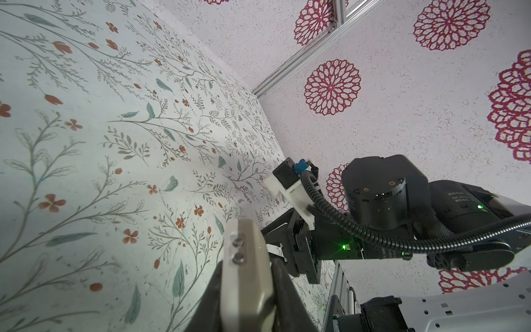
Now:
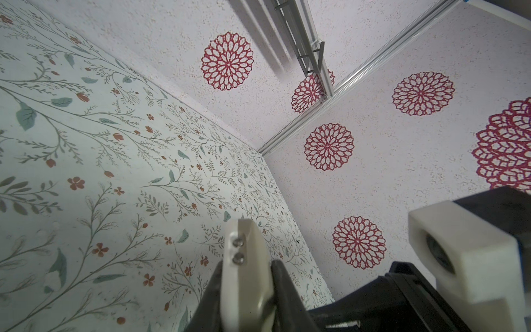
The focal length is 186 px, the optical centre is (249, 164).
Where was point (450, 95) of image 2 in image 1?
[482, 25]
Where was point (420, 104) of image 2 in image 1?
[445, 35]
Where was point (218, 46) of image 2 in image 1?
out of view
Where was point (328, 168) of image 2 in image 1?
[328, 113]
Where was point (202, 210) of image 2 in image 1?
[192, 154]
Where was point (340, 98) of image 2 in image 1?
[351, 26]
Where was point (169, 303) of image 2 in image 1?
[159, 259]
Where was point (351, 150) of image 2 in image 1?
[356, 92]
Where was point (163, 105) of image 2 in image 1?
[131, 14]
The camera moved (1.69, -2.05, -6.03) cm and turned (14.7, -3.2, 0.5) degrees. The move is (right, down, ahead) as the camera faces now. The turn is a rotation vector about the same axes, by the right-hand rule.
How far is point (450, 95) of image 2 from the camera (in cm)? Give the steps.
In image 1: (482, 25)
Lens distortion: small, but non-square pixels can throw off triangulation
Estimated depth ≈ 63.3 cm
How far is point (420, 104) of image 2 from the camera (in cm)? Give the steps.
In image 1: (445, 35)
Lens distortion: small, but non-square pixels can throw off triangulation
Estimated depth ≈ 67.5 cm
